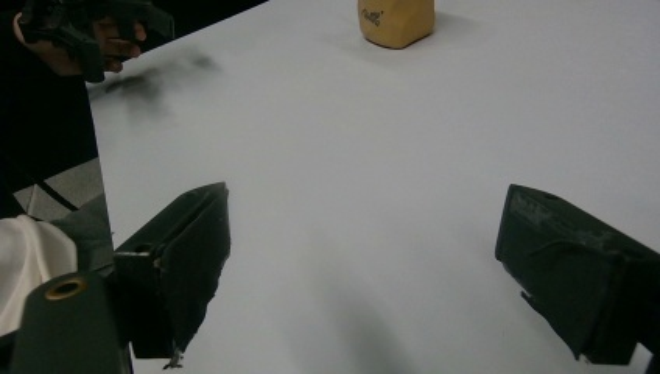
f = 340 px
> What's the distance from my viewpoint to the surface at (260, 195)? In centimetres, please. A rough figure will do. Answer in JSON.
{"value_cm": 24}
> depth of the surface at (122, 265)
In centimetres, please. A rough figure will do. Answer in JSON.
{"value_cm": 6}
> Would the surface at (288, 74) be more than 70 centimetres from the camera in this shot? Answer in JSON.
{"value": false}
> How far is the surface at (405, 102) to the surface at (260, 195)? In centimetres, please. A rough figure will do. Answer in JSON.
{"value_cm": 14}
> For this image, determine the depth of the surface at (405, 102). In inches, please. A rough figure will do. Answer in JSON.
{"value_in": 11}
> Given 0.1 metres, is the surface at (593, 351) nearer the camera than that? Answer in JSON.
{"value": true}
